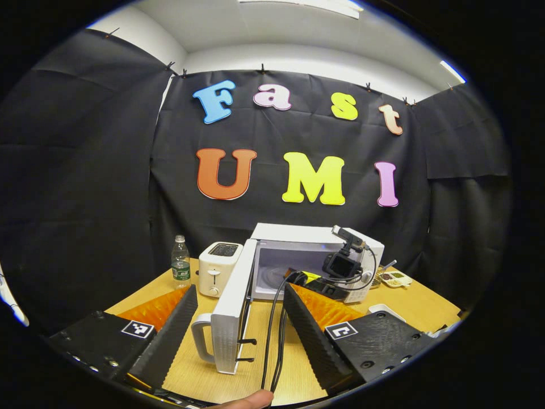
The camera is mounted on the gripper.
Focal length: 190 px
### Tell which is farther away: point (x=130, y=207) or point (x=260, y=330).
point (x=130, y=207)

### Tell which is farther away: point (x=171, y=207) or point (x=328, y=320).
point (x=171, y=207)

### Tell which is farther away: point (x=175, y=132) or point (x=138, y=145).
point (x=175, y=132)

